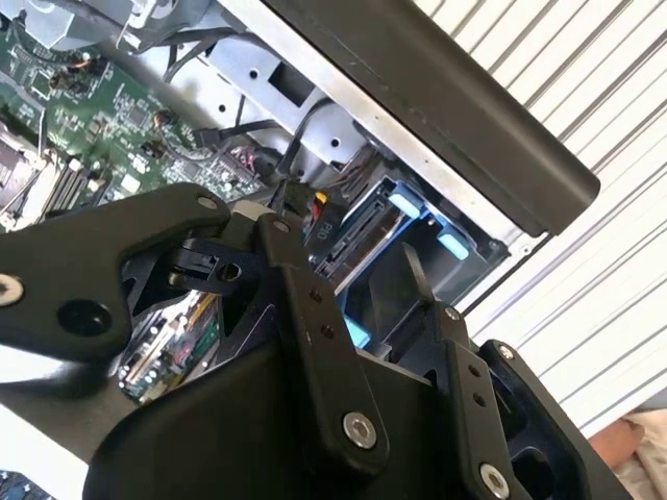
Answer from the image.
From where the picture was taken, the spot at x=395, y=409 is about 0.08 m away.
Between the spot at x=95, y=263 and the spot at x=472, y=363, the nearer to the camera turns out to be the spot at x=95, y=263.
From the viewpoint of this photo, the spot at x=39, y=117 is 0.34 m away.
Between the spot at x=537, y=222 and the spot at x=102, y=173, the lens is nearest to the spot at x=537, y=222.
